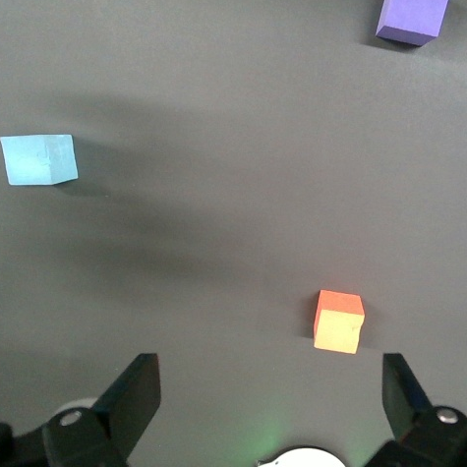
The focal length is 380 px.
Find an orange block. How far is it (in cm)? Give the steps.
Pixel: (339, 322)
Edge pixels: (333, 350), (343, 293)
Apparent size = √((343 − 333)² + (350 − 293)²) = 58 px
Actual size ≈ 8.3 cm
Distance from the camera = focal length × actual size / apparent size = 380 × 8.3 / 58 = 54.4 cm
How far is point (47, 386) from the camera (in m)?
0.650
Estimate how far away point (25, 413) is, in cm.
66.8
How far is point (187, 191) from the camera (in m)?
0.544
